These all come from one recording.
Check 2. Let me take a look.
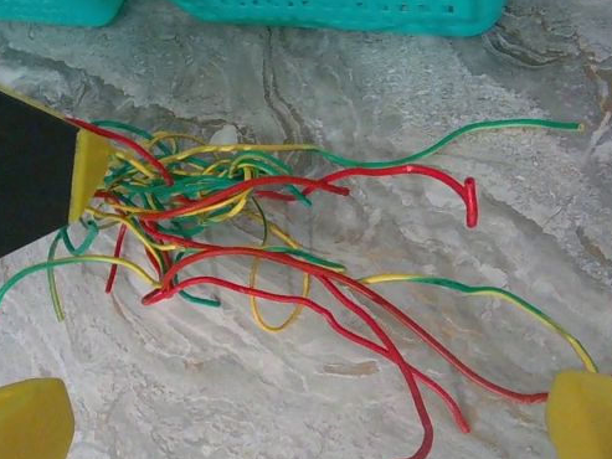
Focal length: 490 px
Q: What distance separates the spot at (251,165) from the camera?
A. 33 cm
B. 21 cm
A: B
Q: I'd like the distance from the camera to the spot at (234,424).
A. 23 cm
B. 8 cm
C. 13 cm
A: A
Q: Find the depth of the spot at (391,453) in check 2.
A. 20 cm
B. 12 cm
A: A
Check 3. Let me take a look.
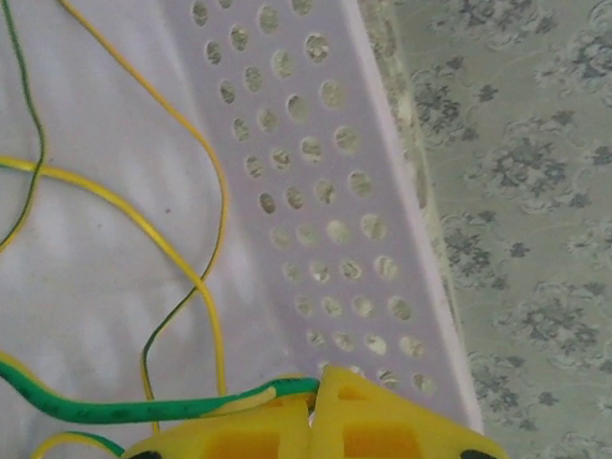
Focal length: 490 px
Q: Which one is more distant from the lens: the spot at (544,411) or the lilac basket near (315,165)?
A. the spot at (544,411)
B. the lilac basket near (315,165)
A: A
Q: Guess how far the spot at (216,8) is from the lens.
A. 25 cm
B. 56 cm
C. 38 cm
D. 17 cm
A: D
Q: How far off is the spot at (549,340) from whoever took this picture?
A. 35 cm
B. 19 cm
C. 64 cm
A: A
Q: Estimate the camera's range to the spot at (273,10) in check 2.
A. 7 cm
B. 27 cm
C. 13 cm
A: B
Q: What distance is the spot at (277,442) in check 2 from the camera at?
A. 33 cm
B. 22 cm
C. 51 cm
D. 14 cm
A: B
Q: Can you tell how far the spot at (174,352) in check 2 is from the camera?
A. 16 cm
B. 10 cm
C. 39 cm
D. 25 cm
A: D
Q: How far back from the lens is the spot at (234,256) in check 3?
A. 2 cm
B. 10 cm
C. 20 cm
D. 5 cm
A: C
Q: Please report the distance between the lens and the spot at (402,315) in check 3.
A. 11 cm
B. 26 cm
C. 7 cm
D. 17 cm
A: D
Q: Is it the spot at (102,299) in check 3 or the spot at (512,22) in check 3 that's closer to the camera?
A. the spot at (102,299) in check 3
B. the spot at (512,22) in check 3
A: A
